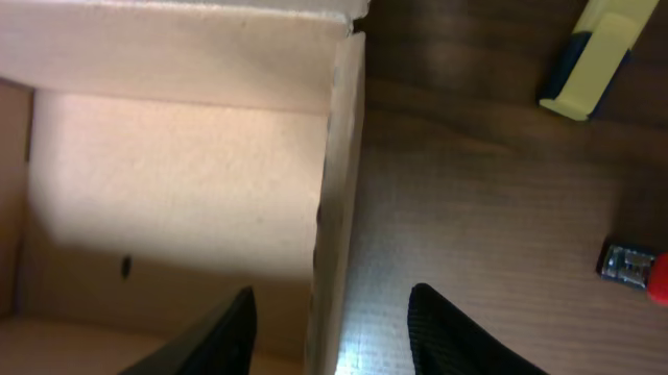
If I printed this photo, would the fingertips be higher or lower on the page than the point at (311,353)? Higher.
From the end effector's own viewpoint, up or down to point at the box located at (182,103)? Up.
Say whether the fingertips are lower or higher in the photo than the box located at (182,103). Lower.
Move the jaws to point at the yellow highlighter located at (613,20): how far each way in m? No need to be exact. 0.12 m to the right, then 0.08 m up.
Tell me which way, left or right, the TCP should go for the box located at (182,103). Left.
